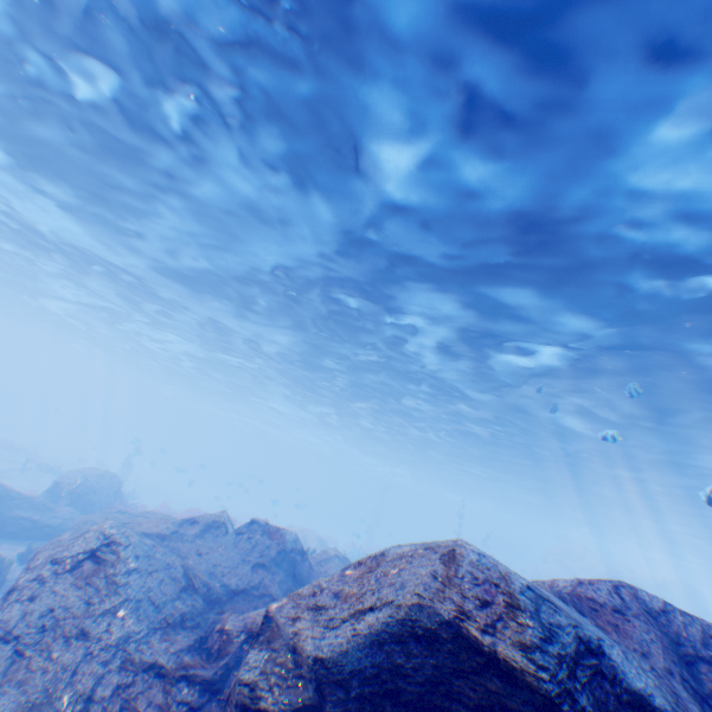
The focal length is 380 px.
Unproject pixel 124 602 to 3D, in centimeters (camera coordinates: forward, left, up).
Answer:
(603, 366, -391)

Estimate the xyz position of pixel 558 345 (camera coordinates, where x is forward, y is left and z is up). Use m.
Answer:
(13.20, -7.13, 0.37)

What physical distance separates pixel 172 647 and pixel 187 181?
40.2 ft

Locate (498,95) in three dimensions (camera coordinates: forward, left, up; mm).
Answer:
(6868, -2577, 4713)

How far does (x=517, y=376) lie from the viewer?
644 inches

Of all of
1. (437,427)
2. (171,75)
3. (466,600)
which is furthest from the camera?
(437,427)

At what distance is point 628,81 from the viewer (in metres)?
6.01

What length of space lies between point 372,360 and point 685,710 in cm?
1775

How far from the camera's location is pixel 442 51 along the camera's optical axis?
6.57 metres

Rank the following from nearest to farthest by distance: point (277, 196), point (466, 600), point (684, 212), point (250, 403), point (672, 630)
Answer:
1. point (466, 600)
2. point (672, 630)
3. point (684, 212)
4. point (277, 196)
5. point (250, 403)

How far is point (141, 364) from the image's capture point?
50.3 meters

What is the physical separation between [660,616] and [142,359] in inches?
2025

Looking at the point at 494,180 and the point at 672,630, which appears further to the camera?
the point at 494,180

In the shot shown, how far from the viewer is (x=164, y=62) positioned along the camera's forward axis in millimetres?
8717

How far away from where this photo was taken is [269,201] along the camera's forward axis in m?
11.8

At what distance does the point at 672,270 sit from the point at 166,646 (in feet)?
40.6

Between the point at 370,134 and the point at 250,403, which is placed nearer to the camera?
the point at 370,134

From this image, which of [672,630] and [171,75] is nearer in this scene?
[672,630]

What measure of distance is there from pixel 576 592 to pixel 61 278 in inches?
1333

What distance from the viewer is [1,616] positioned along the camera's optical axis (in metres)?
6.17

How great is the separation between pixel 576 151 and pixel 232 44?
281 inches

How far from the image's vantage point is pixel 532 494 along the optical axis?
127ft

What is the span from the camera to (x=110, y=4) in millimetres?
7951
